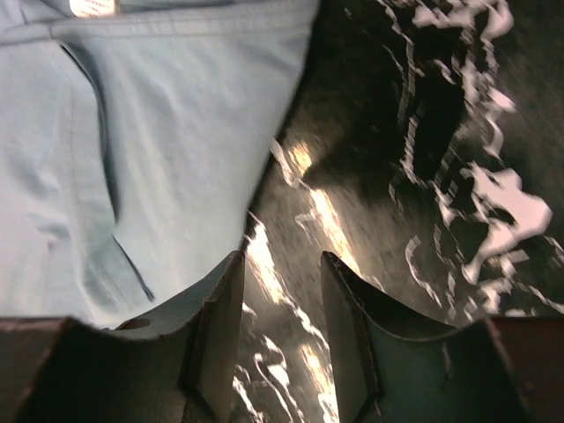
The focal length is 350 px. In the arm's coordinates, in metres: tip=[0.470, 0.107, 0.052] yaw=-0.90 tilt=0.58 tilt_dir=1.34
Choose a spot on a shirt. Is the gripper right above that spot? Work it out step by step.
Shirt: pixel (133, 159)
Spot straight below the gripper: (312, 221)
Offset right in the picture ≈ -0.114 m
Offset up in the picture ≈ 0.025 m
Picture right, in the arm's axes = (cos(yaw), sin(yaw)) = (cos(-0.90), sin(-0.90)) = (0.622, -0.783)
Picture up, in the arm's axes = (-sin(yaw), cos(yaw)) = (0.783, 0.622)
Move = offset right × picture right + offset up × picture up = -0.114 × (0.622, -0.783) + 0.025 × (0.783, 0.622) = (-0.051, 0.105) m
Target = tip + move = (0.470, 0.107) + (-0.051, 0.105) = (0.419, 0.212) m
Distance to move = √((-0.051)² + 0.105²) = 0.117 m
Lined up (within 0.02 m)? 0.117 ≥ 0.02, so no
